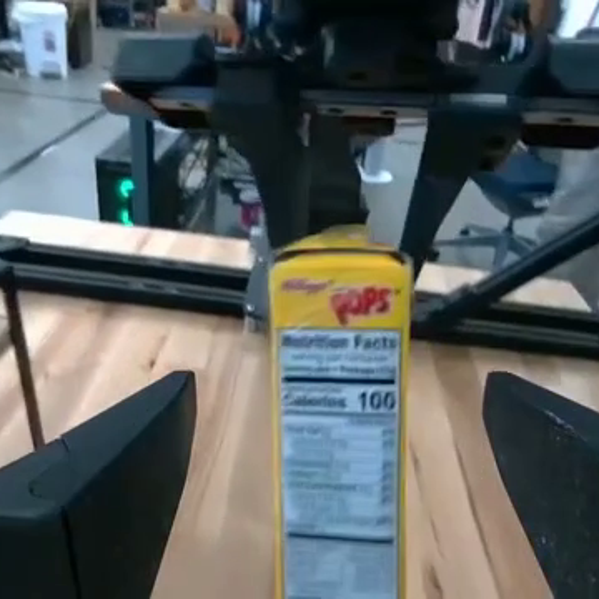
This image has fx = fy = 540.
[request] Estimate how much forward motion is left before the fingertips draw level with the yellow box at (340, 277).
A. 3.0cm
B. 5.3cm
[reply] B
